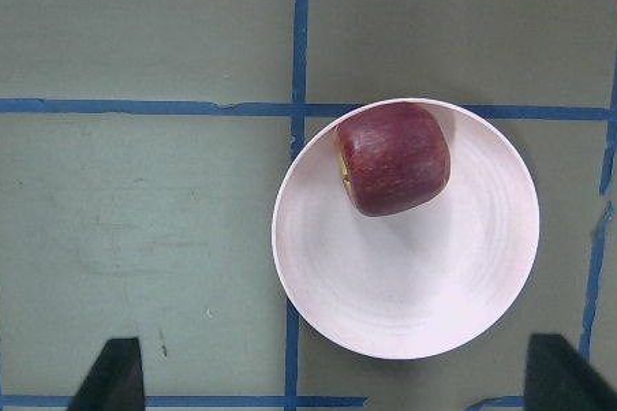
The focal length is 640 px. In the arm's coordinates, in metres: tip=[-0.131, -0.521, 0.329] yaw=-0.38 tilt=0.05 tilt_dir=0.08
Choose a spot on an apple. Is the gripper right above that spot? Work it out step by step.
Apple: at (395, 164)
Where the gripper would land: (292, 175)
Error right in the image ≈ 0.064 m
Error up in the image ≈ 0.014 m
Image right, in the arm's axes = (cos(yaw), sin(yaw)) = (cos(-0.38), sin(-0.38)) = (0.929, -0.371)
Image up, in the arm's axes = (-sin(yaw), cos(yaw)) = (0.371, 0.929)
Move = error right × image right + error up × image up = 0.064 × (0.929, -0.371) + 0.014 × (0.371, 0.929) = (0.065, -0.011) m
New position = tip + move = (-0.131, -0.521) + (0.065, -0.011) = (-0.066, -0.532) m
Distance to move = √(0.065² + (-0.011)²) = 0.066 m
Lined up (within 0.02 m)? 0.066 ≥ 0.02, so no
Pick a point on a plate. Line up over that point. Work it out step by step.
Plate: at (407, 284)
Where the gripper would land: (292, 175)
Error right in the image ≈ 0.090 m
Error up in the image ≈ -0.092 m
Image right, in the arm's axes = (cos(yaw), sin(yaw)) = (cos(-0.38), sin(-0.38)) = (0.929, -0.371)
Image up, in the arm's axes = (-sin(yaw), cos(yaw)) = (0.371, 0.929)
Move = error right × image right + error up × image up = 0.090 × (0.929, -0.371) + (-0.092) × (0.371, 0.929) = (0.049, -0.119) m
New position = tip + move = (-0.131, -0.521) + (0.049, -0.119) = (-0.082, -0.640) m
Distance to move = √(0.049² + (-0.119)²) = 0.129 m
Lined up before moving (within 0.02 m)? 0.129 ≥ 0.02, so no
